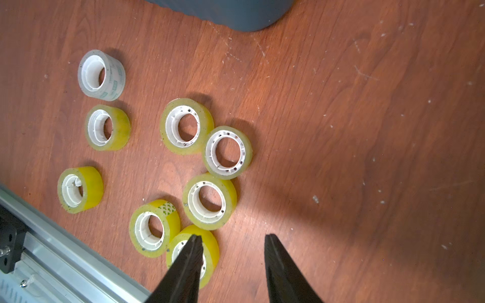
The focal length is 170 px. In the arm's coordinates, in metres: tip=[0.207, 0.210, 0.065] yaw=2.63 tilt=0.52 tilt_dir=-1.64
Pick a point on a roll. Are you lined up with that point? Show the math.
Roll: pixel (79, 178)
Spot straight below the gripper: (253, 209)
Error right in the image ≈ -0.189 m
Error up in the image ≈ 0.021 m
Image right, in the arm's axes = (cos(yaw), sin(yaw)) = (cos(2.63), sin(2.63)) = (-0.872, 0.490)
Image up, in the arm's axes = (-sin(yaw), cos(yaw)) = (-0.490, -0.872)
Move = error right × image right + error up × image up = -0.189 × (-0.872, 0.490) + 0.021 × (-0.490, -0.872) = (0.155, -0.111) m
Target = tip + move = (0.207, 0.210) + (0.155, -0.111) = (0.362, 0.099) m
Distance to move = √(0.155² + (-0.111)²) = 0.191 m
Lined up (within 0.02 m)? 0.191 ≥ 0.02, so no
